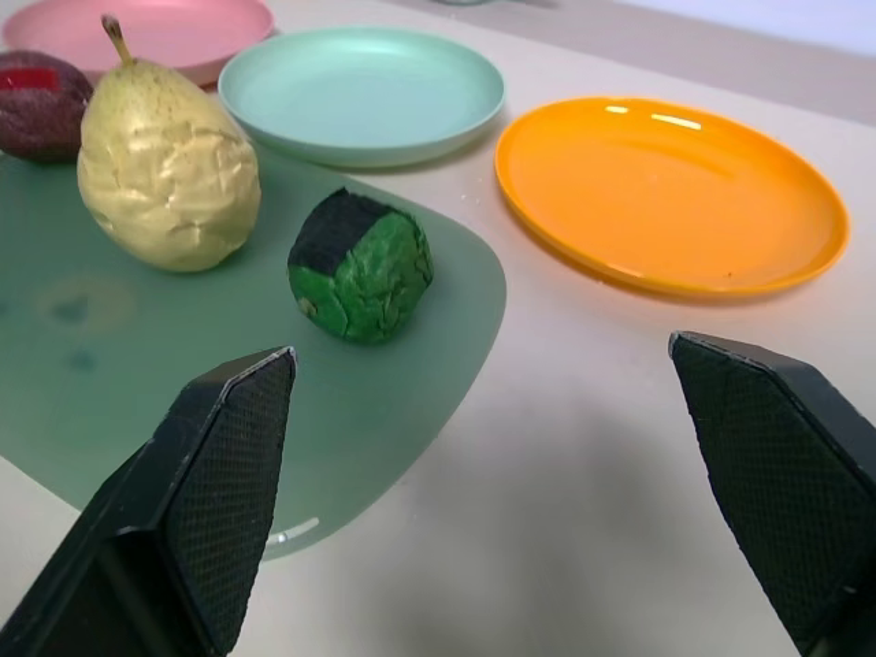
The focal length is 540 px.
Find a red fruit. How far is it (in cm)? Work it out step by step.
Pixel: (47, 92)
Endpoints: (46, 55), (46, 162)
Span in pixels = 162 - 55 = 107 px
True span: about 5.4 cm
Distance = focal length * true span / span in pixels = 540 * 5.4 / 107 = 27.3 cm
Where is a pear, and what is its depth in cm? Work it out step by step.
Pixel: (169, 167)
Endpoints: (98, 222), (204, 92)
Span in pixels = sqrt((204 - 98)^2 + (222 - 92)^2) = 168 px
True span: about 6.9 cm
Distance = focal length * true span / span in pixels = 540 * 6.9 / 168 = 22.2 cm
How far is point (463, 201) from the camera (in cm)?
30.8
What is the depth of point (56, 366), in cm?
21.3
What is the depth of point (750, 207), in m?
0.32
